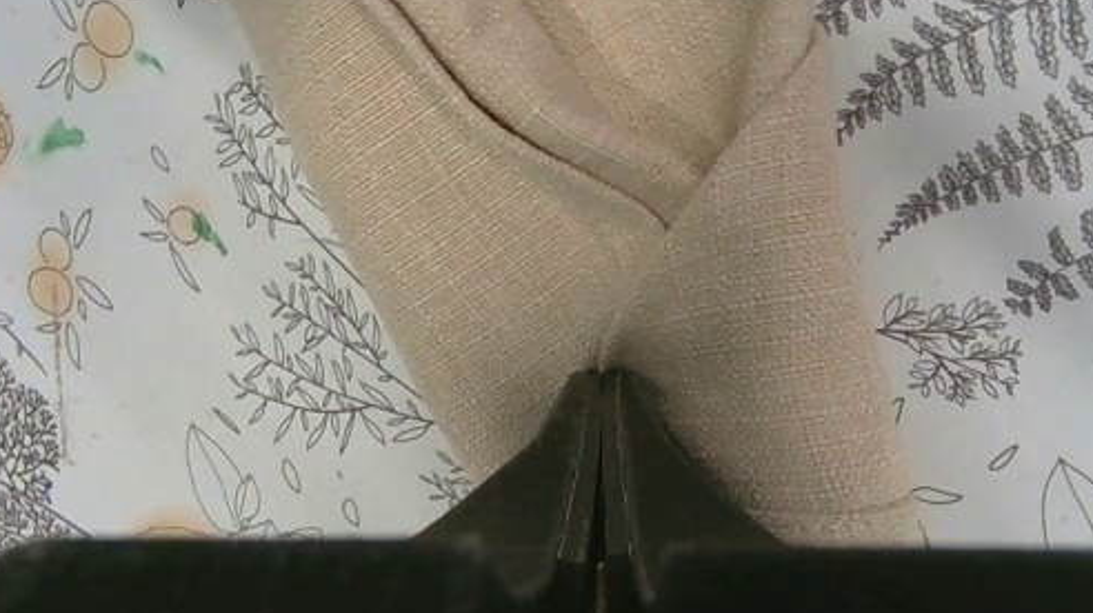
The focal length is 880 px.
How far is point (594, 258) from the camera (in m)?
0.141
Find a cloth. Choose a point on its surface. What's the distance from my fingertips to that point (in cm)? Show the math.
Where the fingertips would meet: pixel (603, 393), depth ≈ 14.9 cm
Cloth: pixel (538, 38), depth ≈ 13.7 cm
Forward = object depth − fingertip depth = 13.7 − 14.9 = -1.2 cm
Right of the fingertips ≈ -1.0 cm
Down from the fingertips ≈ -5.7 cm
Straight-line distance = √(forward² + right² + down²) = √((-1.2)² + (-1.0)² + (-5.7)²) = 5.9 cm
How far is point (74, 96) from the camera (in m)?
0.184
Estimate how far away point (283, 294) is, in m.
0.177
